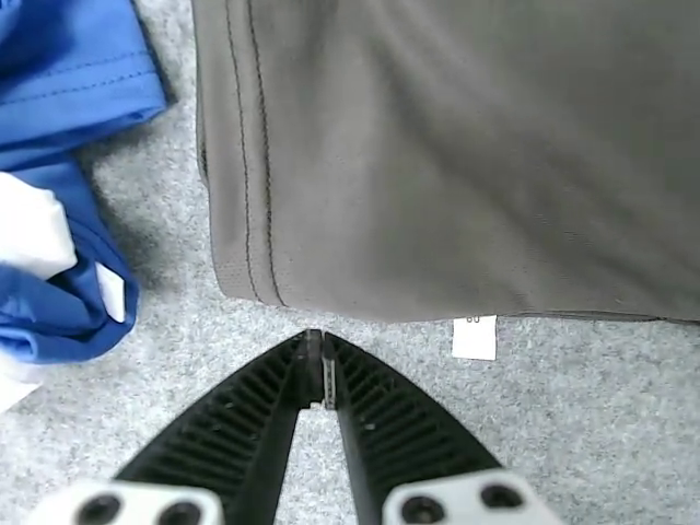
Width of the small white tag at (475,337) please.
0.6 in
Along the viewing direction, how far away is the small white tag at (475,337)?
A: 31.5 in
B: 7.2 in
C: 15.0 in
B: 7.2 in
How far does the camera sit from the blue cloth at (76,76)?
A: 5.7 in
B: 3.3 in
A: 5.7 in
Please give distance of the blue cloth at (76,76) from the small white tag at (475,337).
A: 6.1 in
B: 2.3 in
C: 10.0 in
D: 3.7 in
A: 6.1 in
